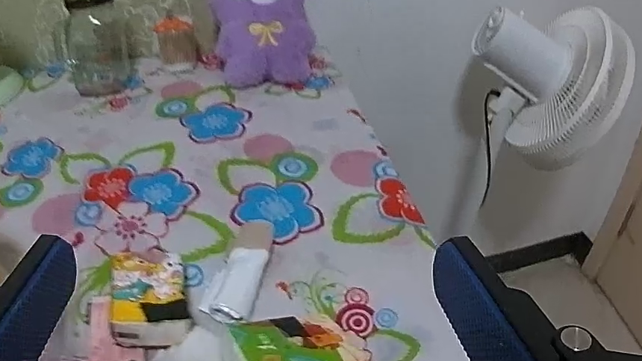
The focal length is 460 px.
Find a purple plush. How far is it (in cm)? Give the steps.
Location: (267, 40)
Edge pixels: (218, 21), (304, 10)
Size in the image = sqrt((304 - 218)**2 + (21 - 10)**2) = 87 px
True size ~ 12.0 cm
Distance from the camera = focal length * true size / size in the image = 460 * 12.0 / 87 = 63.4 cm
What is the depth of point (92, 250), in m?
0.36
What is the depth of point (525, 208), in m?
1.02
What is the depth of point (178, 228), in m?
0.38
